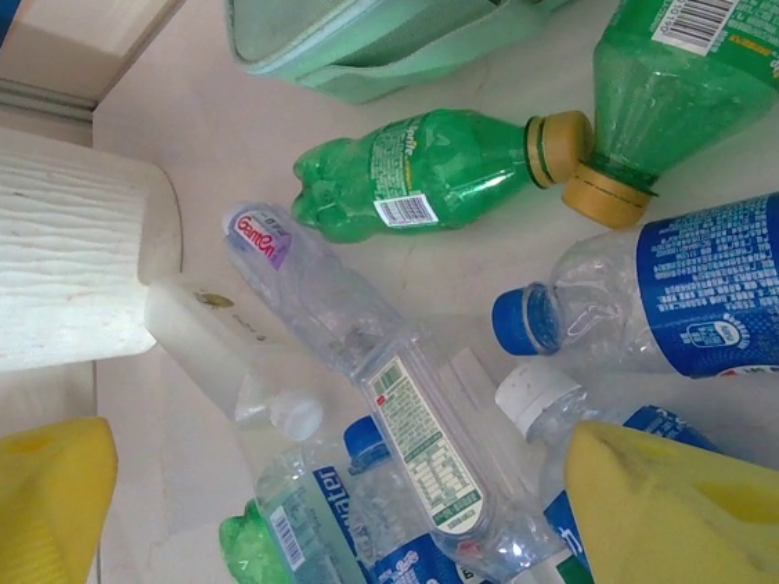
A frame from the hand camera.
1. To widen the gap between the green Sprite bottle at (426, 172) and the yellow cap at (605, 199), which way in the picture should the green Sprite bottle at (426, 172) be slid, right or left?
[A] right
[B] left
B
2. Stitching this image onto the right end of a panorama, would the yellow cap at (605, 199) sit nearer the stitch line than the far edge?
[A] no
[B] yes
A
